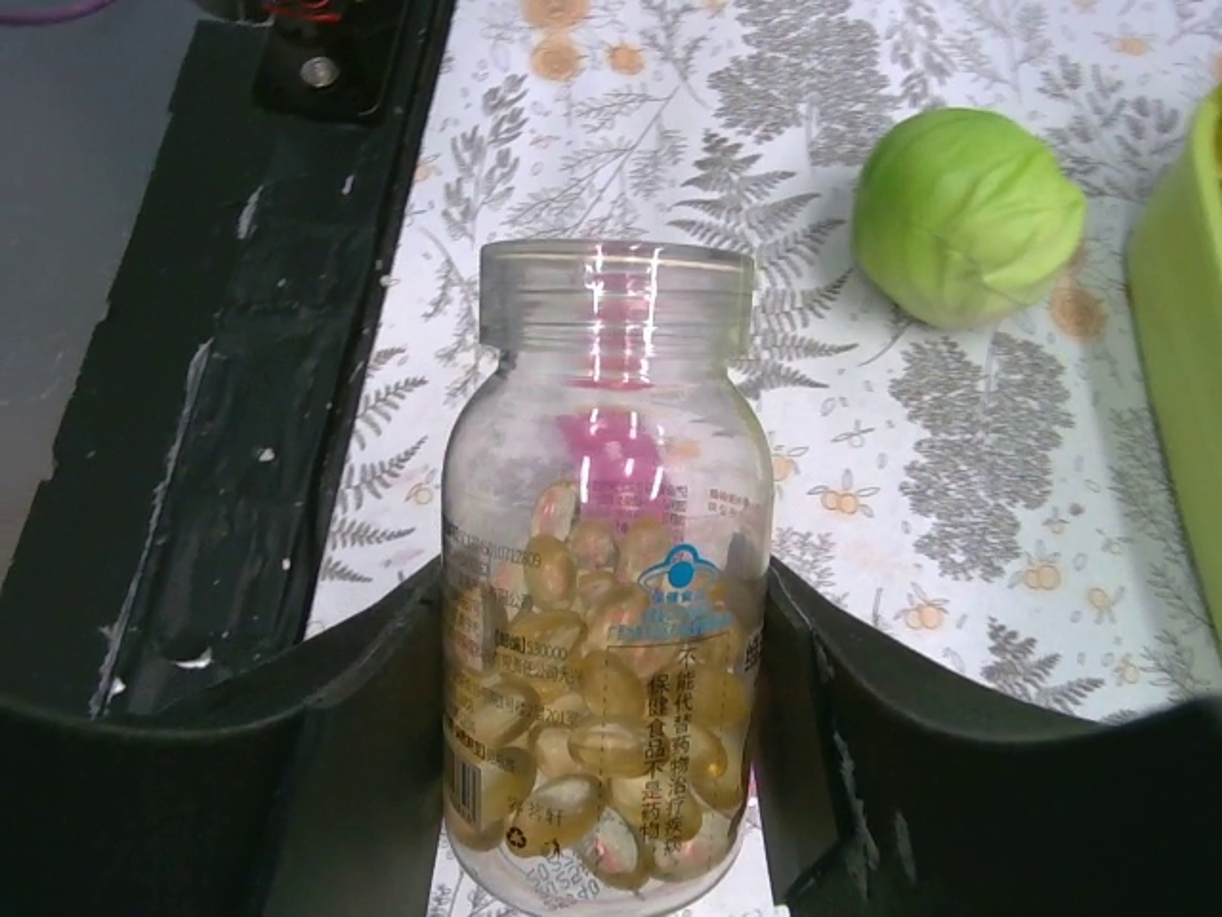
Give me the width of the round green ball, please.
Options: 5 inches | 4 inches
4 inches
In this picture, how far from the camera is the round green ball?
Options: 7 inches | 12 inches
12 inches
